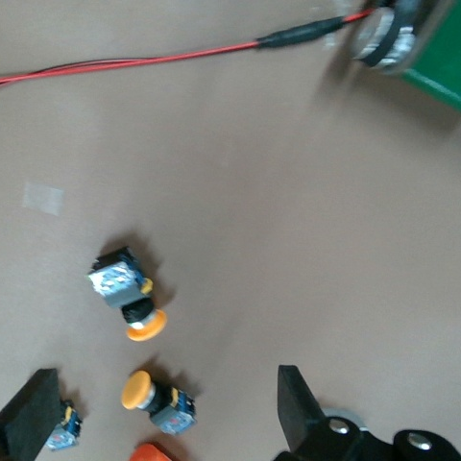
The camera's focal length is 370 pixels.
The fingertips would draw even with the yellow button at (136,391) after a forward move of 19.5 centimeters.
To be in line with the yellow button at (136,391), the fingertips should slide 4.7 centimeters left.
